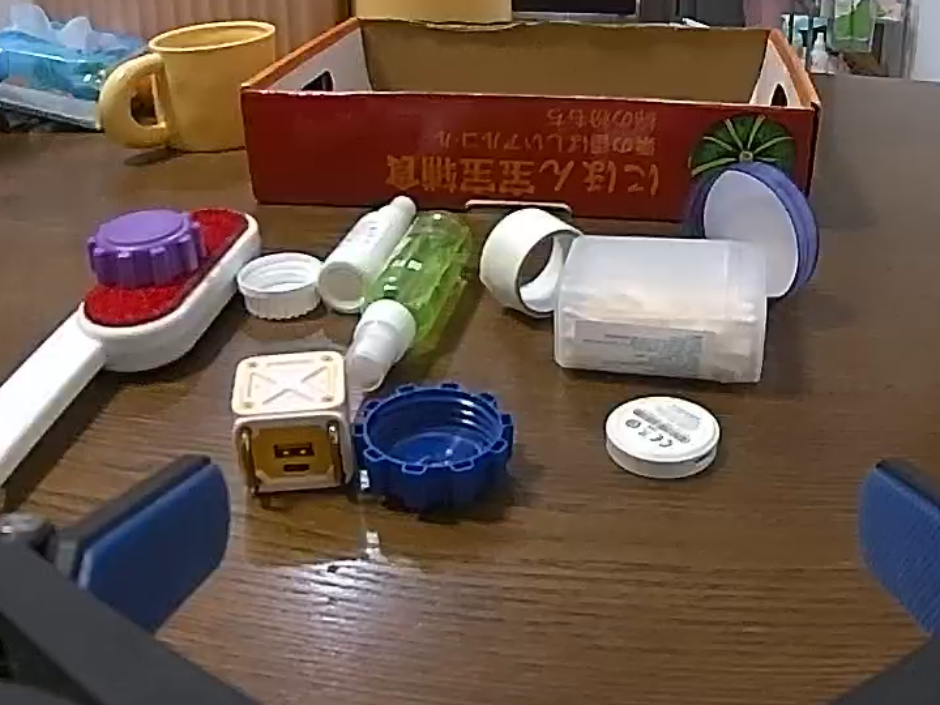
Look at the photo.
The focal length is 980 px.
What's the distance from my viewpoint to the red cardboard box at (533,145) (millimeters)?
Around 533 millimeters

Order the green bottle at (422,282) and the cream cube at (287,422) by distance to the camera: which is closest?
The cream cube

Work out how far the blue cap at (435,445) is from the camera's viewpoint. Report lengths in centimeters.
Around 33.5 centimeters

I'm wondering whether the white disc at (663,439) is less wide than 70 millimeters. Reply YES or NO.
YES

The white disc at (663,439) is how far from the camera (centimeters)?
Around 33.7 centimeters

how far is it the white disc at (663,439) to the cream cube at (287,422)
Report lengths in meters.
Around 0.130 meters

